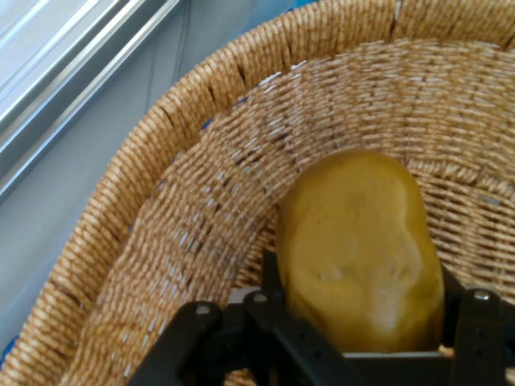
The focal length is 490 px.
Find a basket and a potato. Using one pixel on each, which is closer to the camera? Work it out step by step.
Basket: pixel (408, 80), depth ≈ 22.2 cm
Potato: pixel (360, 269), depth ≈ 14.0 cm
Compare the depths: 14.0 < 22.2
Closer to the camera: potato
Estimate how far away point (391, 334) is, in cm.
13.1
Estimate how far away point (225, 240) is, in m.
0.223
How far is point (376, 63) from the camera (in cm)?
21.5
